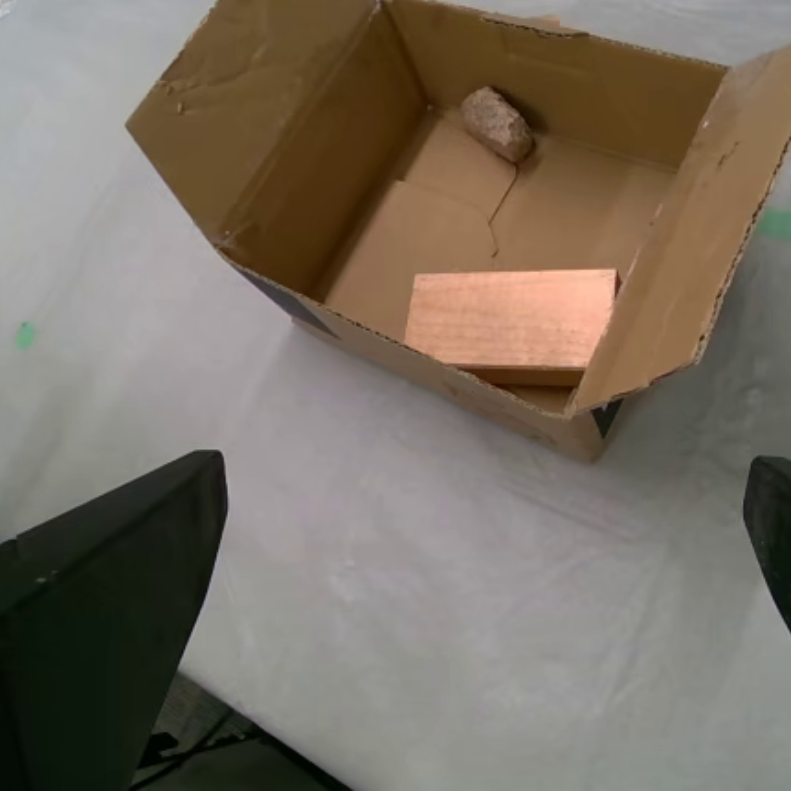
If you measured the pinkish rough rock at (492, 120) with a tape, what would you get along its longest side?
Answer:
approx. 6.1 cm
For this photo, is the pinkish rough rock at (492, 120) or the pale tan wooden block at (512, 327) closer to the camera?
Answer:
the pale tan wooden block
